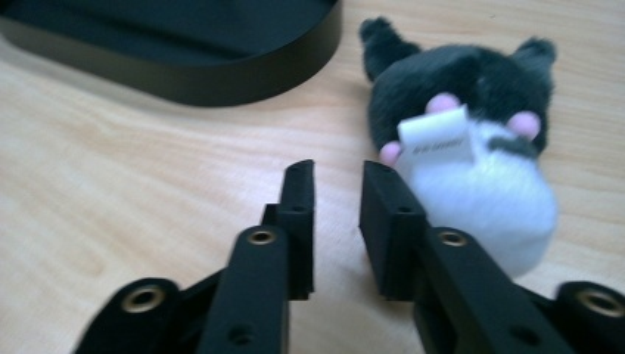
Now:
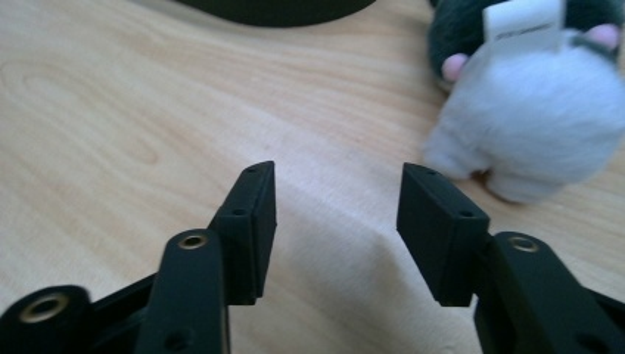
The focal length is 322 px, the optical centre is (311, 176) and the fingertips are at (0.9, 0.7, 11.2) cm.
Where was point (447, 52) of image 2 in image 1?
[384, 137]
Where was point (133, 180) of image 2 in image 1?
[76, 297]
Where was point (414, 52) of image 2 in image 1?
[361, 122]
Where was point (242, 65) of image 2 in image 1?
[190, 152]
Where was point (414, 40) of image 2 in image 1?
[361, 109]
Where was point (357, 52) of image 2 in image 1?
[305, 127]
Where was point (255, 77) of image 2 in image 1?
[203, 165]
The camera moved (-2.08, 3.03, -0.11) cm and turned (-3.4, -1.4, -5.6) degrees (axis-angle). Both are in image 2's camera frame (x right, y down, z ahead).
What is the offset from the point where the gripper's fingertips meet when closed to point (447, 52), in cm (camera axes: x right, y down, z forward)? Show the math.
Same point in image 1: (384, 137)
Lens distortion: small
Corrected for the turn = (384, 137) rotated by (3.4, 1.4, 5.6) degrees = (397, 125)
Shift in y = 125 - 52 = 73 px
Pixels from centre = 125 - 176 = -51 px
Depth = (focal length * move down - pixels from centre * move ahead) / shift = (322 * 3.03 - (-51) * (-0.11)) / 73 = (975.66 - 5.61) / 73 = 970.05 / 73 = 13.3 cm
Right of the camera = (x - centre x) * depth / focal length = (447 - 311) * 13.3 / 322 = 5.6 cm
Down from the camera = (y - centre y) * depth / focal length = (52 - 176) * 13.3 / 322 = -5.1 cm
Offset = (right, down, depth) - fingertips = (5.6, -5.1, 13.3) - (0.9, 0.7, 11.2) = (4.7, -5.8, 2.1) cm
Would closing now pinch that exact spot? no
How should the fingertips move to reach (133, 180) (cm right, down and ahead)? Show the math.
Same point in image 1: (76, 297)
Lens distortion: small
Corrected for the turn = (76, 297) rotated by (3.4, 1.4, 5.6) degrees = (83, 252)
Shift in y = 252 - 180 = 72 px
Pixels from centre = 252 - 176 = 76 px
Depth = (focal length * move down - pixels from centre * move ahead) / shift = (322 * 3.03 - 76 * (-0.11)) / 72 = (975.66 - (-8.36)) / 72 = 984.02 / 72 = 13.7 cm
Right of the camera = (x - centre x) * depth / focal length = (133 - 311) * 13.7 / 322 = -7.6 cm
Down from the camera = (y - centre y) * depth / focal length = (180 - 176) * 13.7 / 322 = 0.2 cm
Offset = (right, down, depth) - fingertips = (-7.6, 0.2, 13.7) - (0.9, 0.7, 11.2) = (-8.5, -0.5, 2.5) cm
Would closing now pinch that exact spot? no
